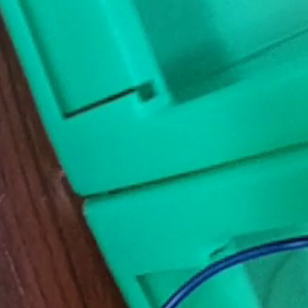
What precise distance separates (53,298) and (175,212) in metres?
0.061

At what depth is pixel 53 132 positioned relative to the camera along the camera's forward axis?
0.093m

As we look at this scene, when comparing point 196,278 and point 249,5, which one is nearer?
point 196,278

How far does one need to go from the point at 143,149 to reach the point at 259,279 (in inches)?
2.84

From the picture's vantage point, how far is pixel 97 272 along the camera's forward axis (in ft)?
0.417

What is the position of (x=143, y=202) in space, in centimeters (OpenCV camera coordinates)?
(-0.2, 0.8, 8.3)

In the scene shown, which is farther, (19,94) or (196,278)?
(19,94)

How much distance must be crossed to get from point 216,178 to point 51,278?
0.069 m

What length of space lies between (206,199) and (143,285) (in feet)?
0.088

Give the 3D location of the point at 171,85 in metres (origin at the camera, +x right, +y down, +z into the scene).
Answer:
(0.004, -0.017, 0.125)

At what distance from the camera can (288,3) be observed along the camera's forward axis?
132mm

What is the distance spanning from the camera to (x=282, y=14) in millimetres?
132

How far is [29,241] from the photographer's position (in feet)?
0.403

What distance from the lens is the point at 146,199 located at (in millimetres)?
82

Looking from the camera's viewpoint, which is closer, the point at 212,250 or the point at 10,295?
the point at 212,250

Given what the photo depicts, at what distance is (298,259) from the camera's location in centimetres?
13.7

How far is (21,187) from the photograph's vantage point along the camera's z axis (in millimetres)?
122

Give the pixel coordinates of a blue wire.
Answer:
[225, 261]
